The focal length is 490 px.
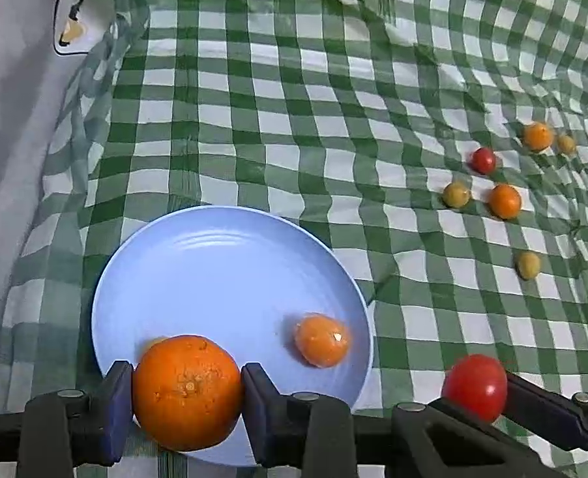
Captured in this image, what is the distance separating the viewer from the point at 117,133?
0.418 metres

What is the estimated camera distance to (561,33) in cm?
65.6

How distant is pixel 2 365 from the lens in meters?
0.247

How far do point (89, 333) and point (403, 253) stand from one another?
0.910 feet

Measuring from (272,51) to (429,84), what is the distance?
0.670 feet

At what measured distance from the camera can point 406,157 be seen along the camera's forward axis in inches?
19.94

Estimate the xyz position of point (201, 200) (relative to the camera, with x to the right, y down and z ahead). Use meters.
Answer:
(-0.072, -0.030, 0.376)

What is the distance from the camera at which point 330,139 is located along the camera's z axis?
1.595 ft

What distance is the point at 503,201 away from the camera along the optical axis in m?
0.496

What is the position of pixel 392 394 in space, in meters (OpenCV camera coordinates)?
(0.078, 0.115, 0.349)

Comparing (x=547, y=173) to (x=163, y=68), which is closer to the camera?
(x=163, y=68)

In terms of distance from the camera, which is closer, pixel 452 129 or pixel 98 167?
pixel 98 167

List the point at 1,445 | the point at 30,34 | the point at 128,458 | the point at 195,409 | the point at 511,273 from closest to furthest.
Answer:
the point at 1,445
the point at 195,409
the point at 128,458
the point at 30,34
the point at 511,273

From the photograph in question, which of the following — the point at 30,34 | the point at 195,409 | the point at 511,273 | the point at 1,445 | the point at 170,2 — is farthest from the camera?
the point at 170,2

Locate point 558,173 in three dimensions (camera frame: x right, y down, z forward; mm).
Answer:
(363, -88, 584)

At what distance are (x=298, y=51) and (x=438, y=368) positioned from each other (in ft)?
1.281

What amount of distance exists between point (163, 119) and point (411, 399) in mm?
332

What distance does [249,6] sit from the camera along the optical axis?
21.96 inches

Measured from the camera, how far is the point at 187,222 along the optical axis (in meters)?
0.360

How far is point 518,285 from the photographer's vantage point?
460 mm

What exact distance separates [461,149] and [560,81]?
1.108 feet

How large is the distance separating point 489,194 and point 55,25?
50.8 centimetres
